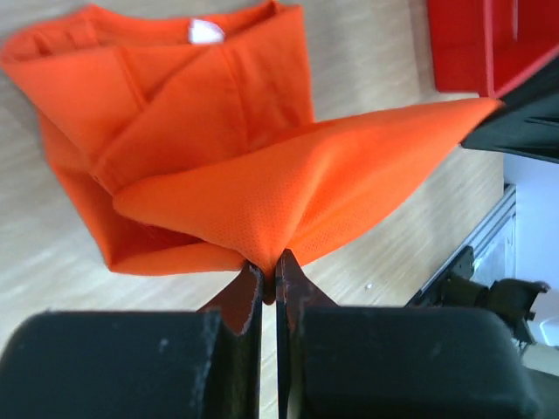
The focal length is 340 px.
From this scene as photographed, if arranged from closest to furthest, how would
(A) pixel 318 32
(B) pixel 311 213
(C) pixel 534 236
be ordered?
(B) pixel 311 213
(A) pixel 318 32
(C) pixel 534 236

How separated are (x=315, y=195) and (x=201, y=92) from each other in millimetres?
161

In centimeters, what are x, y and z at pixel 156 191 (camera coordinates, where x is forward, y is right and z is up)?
(19.7, -7.1, 1.1)

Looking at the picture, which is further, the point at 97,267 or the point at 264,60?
the point at 264,60

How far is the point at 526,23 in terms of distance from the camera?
0.566m

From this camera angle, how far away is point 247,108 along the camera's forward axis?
0.965ft

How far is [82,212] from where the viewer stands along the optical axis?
0.233m

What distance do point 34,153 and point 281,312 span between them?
21.6cm

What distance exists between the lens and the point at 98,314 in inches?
1.34

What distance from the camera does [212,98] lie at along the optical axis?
273mm

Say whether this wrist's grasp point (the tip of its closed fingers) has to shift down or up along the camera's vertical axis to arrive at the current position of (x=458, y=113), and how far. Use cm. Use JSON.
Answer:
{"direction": "up", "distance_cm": 7.6}

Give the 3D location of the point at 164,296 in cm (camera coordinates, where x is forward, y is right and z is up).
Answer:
(29.0, -9.8, -7.2)

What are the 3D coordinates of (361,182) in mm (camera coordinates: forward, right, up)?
(165, 39, 14)

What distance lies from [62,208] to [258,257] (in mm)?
176

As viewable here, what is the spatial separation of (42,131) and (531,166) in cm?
81.2

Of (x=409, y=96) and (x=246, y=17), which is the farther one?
(x=409, y=96)

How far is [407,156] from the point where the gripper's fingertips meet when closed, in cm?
8.9

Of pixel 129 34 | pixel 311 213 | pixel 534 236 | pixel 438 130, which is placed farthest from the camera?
pixel 534 236

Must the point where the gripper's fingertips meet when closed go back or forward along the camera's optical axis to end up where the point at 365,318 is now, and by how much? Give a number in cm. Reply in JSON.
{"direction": "back", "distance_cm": 11.5}

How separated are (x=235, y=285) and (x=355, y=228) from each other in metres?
0.091

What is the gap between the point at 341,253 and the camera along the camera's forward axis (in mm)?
421

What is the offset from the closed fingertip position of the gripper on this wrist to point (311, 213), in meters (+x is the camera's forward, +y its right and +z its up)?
(0.003, 0.017, 0.017)

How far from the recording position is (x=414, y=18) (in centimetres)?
42.1

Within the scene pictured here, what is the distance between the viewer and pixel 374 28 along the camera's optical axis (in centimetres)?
38.2

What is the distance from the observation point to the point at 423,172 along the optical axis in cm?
18.8

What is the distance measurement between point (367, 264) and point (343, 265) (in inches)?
1.88
